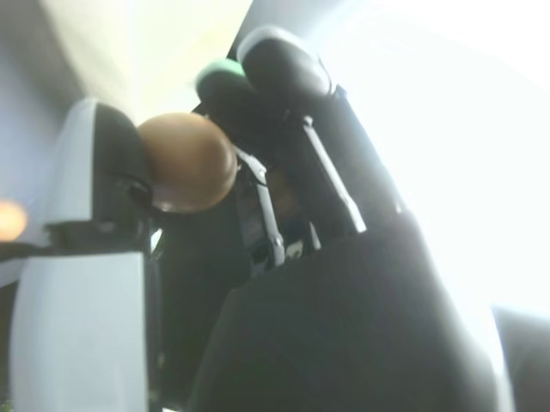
The scene depth at the surface at 9,45 is 17.0 cm.
